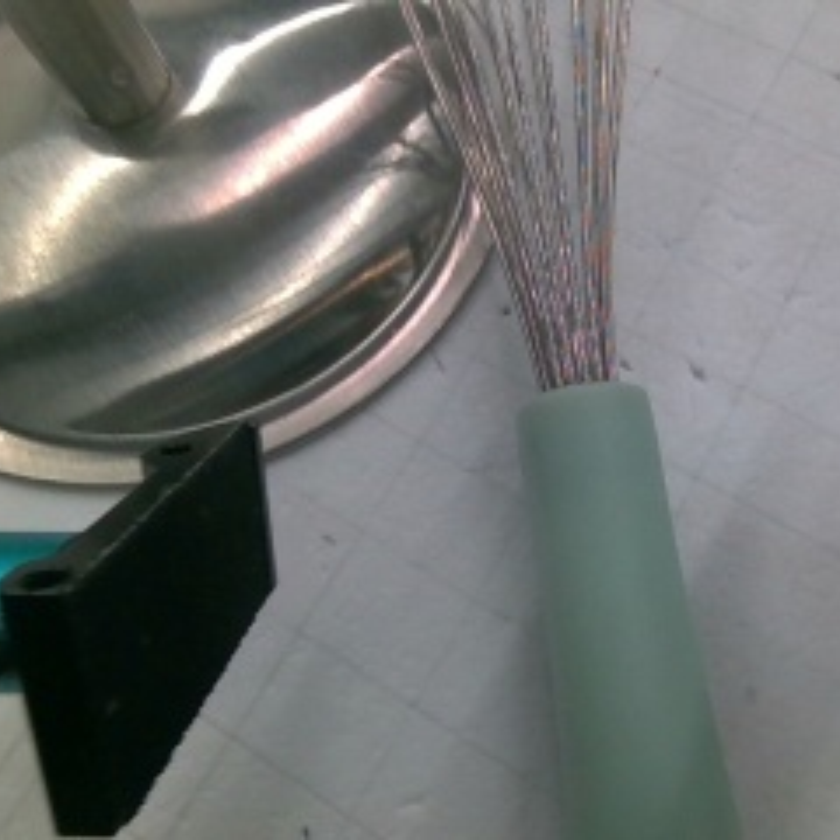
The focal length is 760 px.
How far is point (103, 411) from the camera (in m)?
0.140
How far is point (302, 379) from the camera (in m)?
0.143
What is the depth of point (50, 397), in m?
0.140
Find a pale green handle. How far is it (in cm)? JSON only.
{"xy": [645, 775], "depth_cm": 9.9}
